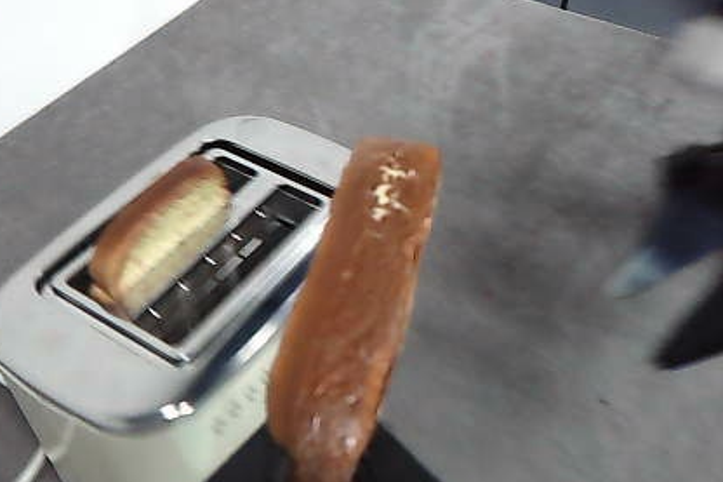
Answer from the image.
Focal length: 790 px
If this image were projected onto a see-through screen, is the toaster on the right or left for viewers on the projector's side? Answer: left
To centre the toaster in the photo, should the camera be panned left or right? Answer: left
